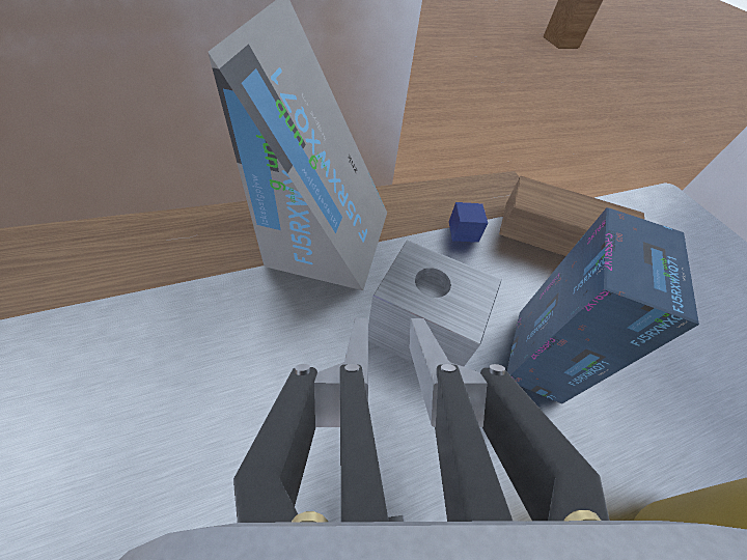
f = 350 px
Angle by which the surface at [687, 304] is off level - 0 degrees
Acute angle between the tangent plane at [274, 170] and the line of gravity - 0 degrees
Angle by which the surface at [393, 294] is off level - 0 degrees
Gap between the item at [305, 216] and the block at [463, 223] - 0.057 m
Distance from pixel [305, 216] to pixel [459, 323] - 0.112 m
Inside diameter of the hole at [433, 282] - 0.022 m
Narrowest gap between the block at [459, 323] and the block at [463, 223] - 0.071 m
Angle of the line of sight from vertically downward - 37 degrees
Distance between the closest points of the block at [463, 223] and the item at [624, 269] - 0.073 m
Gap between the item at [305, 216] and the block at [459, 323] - 0.020 m
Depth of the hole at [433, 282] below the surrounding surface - 0.011 m
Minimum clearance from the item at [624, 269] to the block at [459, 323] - 0.030 m
